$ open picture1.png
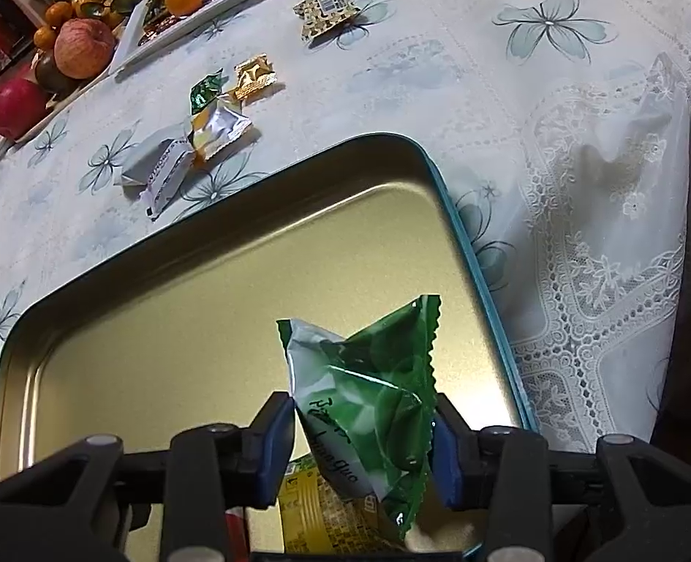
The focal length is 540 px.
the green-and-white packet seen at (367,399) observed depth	0.125 meters
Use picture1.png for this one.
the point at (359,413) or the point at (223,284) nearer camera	The point at (359,413)
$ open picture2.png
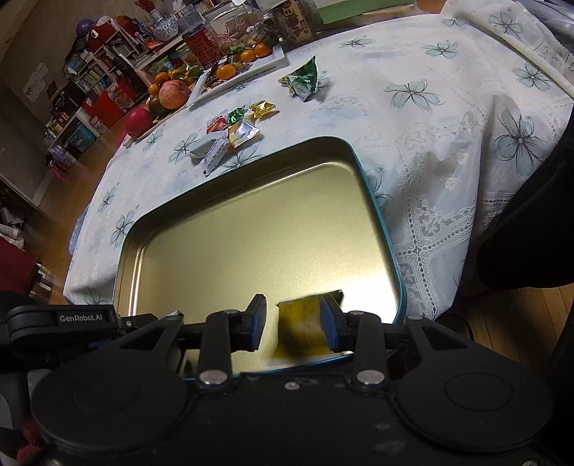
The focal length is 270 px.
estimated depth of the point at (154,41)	1.845 meters
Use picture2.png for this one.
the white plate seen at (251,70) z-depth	0.476 meters
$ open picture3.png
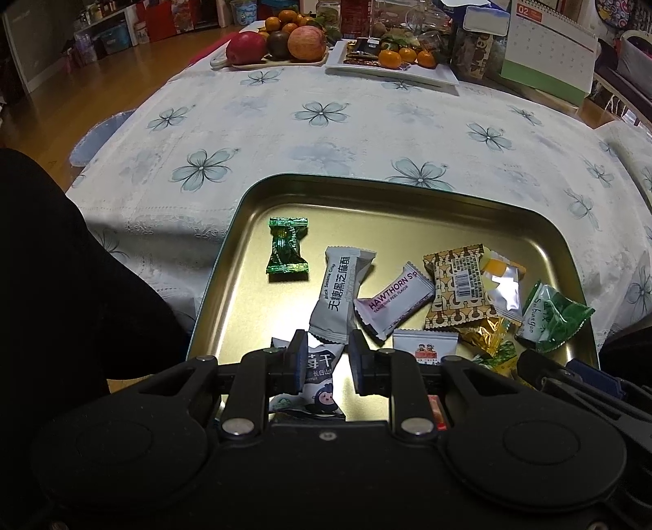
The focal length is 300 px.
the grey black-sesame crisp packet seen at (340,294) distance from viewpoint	0.211 meters
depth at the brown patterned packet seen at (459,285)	0.208 meters
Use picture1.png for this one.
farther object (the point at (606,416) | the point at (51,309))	The point at (51,309)
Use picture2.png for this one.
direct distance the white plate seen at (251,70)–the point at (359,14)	0.297 meters
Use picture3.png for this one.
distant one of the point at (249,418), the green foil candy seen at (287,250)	The green foil candy seen at (287,250)
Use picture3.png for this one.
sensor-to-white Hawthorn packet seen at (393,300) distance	0.217 meters
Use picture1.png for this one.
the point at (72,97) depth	0.593 meters
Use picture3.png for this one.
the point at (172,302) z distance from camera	0.279 meters
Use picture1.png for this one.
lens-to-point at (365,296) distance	0.259 meters
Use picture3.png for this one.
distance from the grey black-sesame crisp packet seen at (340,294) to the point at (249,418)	0.151 meters
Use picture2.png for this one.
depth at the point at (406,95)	0.278 meters
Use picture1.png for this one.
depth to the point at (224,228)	0.306 meters
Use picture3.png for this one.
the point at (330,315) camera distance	0.206 meters
